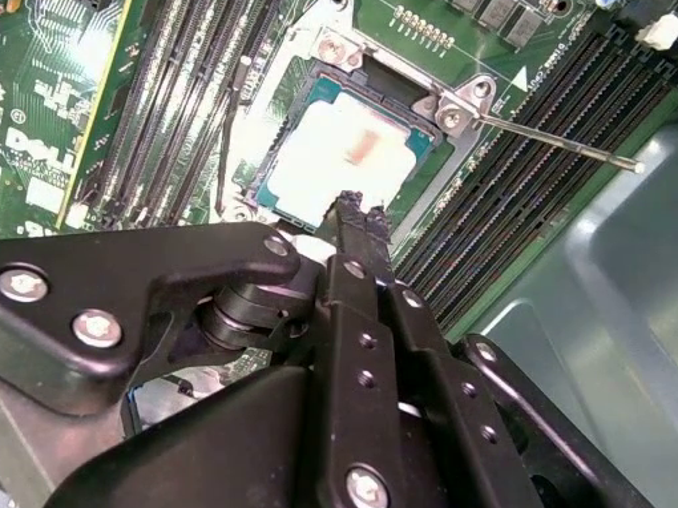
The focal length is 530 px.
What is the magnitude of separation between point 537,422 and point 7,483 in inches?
3.58

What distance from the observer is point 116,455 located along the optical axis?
2.28 inches

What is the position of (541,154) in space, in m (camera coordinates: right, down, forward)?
(0.071, -0.035, 0.192)

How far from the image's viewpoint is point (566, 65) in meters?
0.174

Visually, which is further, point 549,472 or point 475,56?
point 475,56

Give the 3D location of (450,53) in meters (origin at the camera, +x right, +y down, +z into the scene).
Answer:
(0.036, -0.065, 0.176)

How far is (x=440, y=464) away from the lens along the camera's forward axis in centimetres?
8.3

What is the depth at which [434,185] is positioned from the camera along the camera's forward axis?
0.199 metres

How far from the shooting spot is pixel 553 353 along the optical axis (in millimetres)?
192

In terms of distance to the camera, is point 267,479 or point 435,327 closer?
point 267,479

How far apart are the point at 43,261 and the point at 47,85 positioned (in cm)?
13.4

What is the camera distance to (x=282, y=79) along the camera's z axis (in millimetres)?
178

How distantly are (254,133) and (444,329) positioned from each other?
0.386 ft

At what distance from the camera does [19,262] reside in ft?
0.231

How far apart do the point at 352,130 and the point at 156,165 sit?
7.3 cm

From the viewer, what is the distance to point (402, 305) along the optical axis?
0.398ft

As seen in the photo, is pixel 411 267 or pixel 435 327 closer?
pixel 435 327

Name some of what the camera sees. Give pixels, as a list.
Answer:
- thin locking lever (563, 142)
